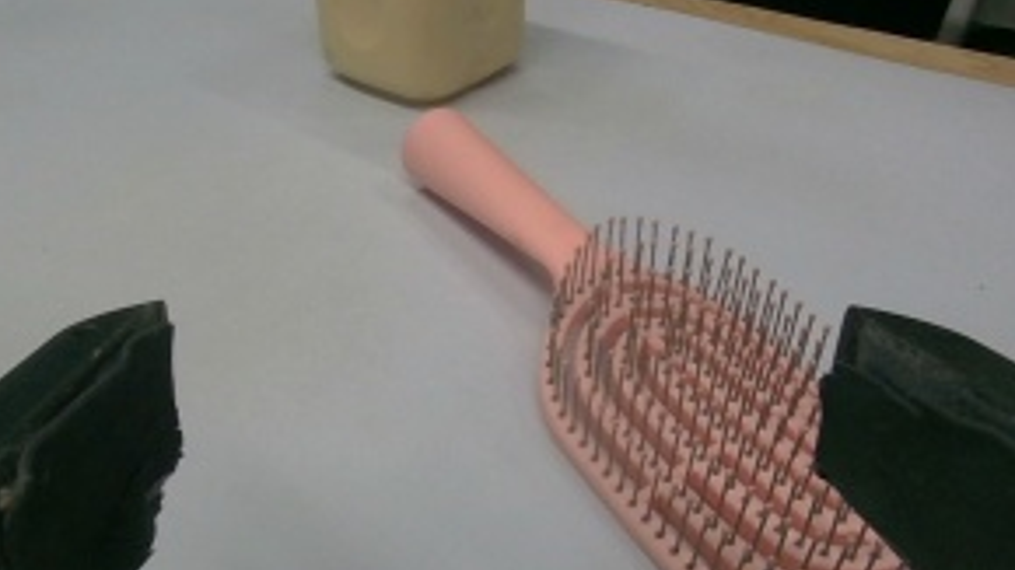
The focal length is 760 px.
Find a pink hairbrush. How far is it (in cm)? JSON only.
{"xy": [680, 344], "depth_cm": 20.4}
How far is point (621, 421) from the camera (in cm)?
18.9
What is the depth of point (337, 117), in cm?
35.1
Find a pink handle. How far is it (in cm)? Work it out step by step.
Pixel: (460, 166)
Endpoints: (473, 216), (516, 169)
Span in pixels = sqrt((516 - 473)^2 + (216 - 169)^2) = 64 px
Physical span: about 2.1 cm
Depth = focal length * physical span / span in pixels = 760 * 2.1 / 64 = 24.9 cm
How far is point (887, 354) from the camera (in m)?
0.080
